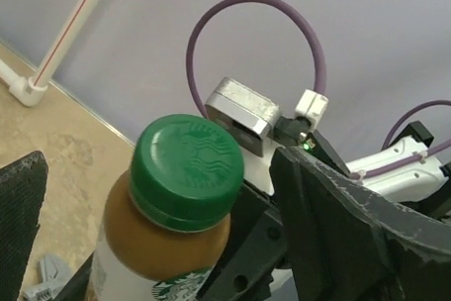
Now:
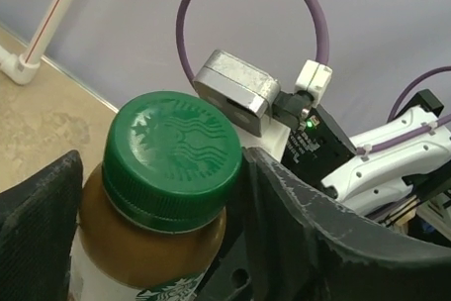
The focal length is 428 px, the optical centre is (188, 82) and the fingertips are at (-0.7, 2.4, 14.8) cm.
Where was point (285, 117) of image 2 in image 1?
[285, 139]
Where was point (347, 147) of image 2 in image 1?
[342, 170]
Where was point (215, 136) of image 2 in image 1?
[223, 152]
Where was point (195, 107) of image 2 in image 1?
[207, 128]
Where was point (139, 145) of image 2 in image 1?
[160, 158]
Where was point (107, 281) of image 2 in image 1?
[127, 273]
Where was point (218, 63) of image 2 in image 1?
[226, 89]
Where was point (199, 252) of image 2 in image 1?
[208, 251]
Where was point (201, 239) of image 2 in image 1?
[209, 240]
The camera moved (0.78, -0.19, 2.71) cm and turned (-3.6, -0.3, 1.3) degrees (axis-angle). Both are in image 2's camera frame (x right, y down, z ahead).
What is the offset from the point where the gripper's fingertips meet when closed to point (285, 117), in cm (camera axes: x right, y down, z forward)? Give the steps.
In image 1: (285, 139)
Lens distortion: small
With the camera's turn undone = (285, 139) rotated by (3.6, 0.3, -1.3) degrees = (288, 110)
Parallax in y = 110 - 117 = -7 px, too small to triangulate
Depth by eye ≈ 22.9 cm
Right of the camera = (x - centre x) * depth / focal length = (285 - 188) * 22.9 / 428 = 5.2 cm
Down from the camera = (y - centre y) * depth / focal length = (117 - 82) * 22.9 / 428 = 1.9 cm
From the fingertips = (right, down, depth) - fingertips = (5.2, 1.9, 22.9) - (-0.7, 2.4, 14.8) = (5.9, -0.5, 8.1) cm
Is that point where the fingertips would close? no
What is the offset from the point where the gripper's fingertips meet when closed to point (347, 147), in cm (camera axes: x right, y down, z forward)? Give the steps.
In image 1: (342, 170)
Lens distortion: small
With the camera's turn undone = (342, 170) rotated by (3.6, 0.3, -1.3) degrees = (345, 139)
Parallax in y = 139 - 147 = -8 px, too small to triangulate
Depth by eye ≈ 31.0 cm
Right of the camera = (x - centre x) * depth / focal length = (347 - 188) * 31.0 / 428 = 11.5 cm
Down from the camera = (y - centre y) * depth / focal length = (147 - 82) * 31.0 / 428 = 4.7 cm
From the fingertips = (right, down, depth) - fingertips = (11.5, 4.7, 31.0) - (-0.7, 2.4, 14.8) = (12.2, 2.3, 16.2) cm
Is that point where the fingertips would close? no
